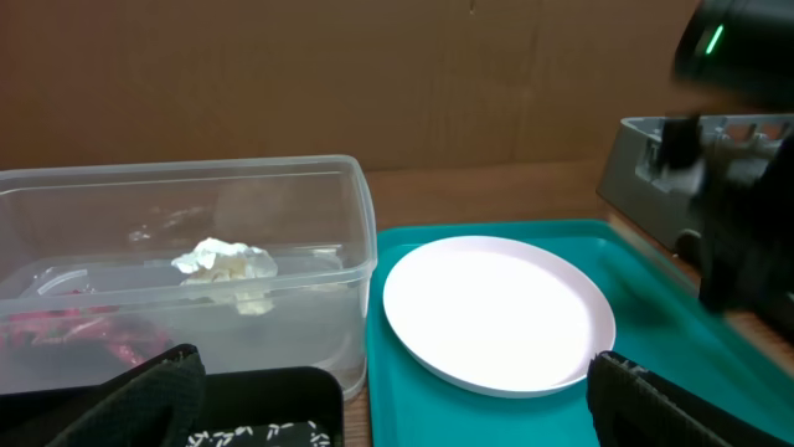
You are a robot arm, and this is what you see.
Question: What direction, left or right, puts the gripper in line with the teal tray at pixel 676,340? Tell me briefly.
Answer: The teal tray? right.

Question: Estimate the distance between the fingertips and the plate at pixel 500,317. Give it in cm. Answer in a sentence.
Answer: I estimate 26.2 centimetres.

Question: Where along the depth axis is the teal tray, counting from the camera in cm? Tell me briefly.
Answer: Somewhere near 32.5 centimetres.

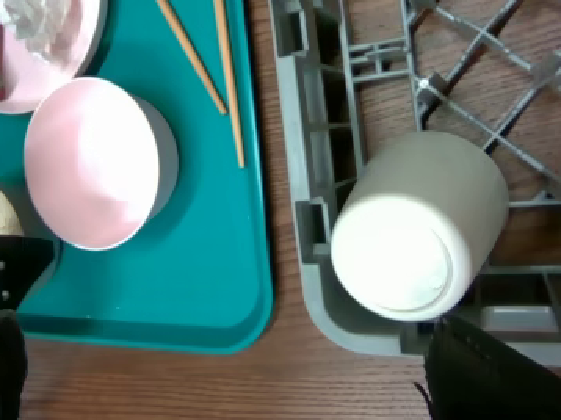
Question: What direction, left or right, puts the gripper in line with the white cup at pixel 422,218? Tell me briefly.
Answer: The white cup at pixel 422,218? right.

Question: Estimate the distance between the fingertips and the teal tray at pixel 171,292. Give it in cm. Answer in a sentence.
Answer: I estimate 30.1 centimetres.

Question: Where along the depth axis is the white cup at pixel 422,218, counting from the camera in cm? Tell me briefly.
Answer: Somewhere near 19.6 centimetres.

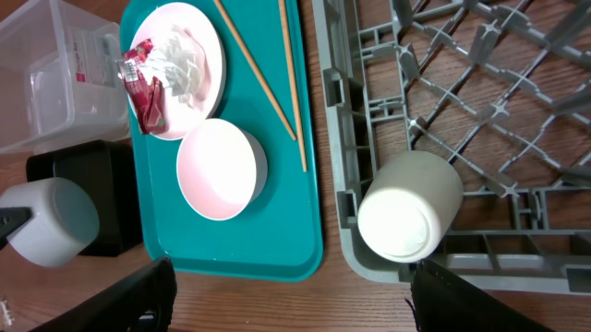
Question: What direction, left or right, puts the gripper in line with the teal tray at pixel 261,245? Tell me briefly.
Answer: The teal tray? left.

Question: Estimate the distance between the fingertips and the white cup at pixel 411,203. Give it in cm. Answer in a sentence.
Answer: I estimate 12.8 centimetres.

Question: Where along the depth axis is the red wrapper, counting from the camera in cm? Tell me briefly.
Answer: Somewhere near 42.8 centimetres.

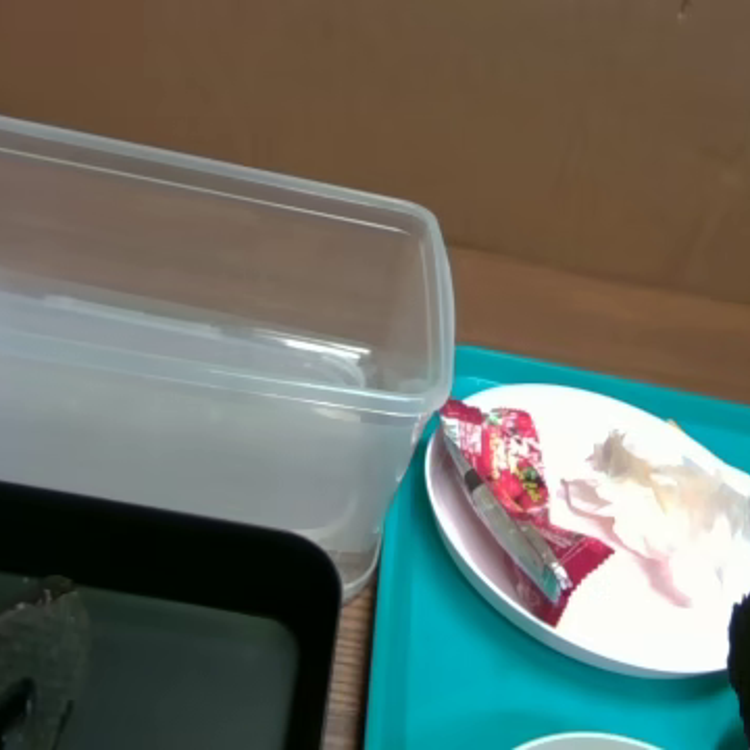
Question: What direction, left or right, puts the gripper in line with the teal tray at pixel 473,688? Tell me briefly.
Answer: The teal tray? right.

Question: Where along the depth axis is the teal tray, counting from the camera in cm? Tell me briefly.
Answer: Somewhere near 26.2 centimetres.

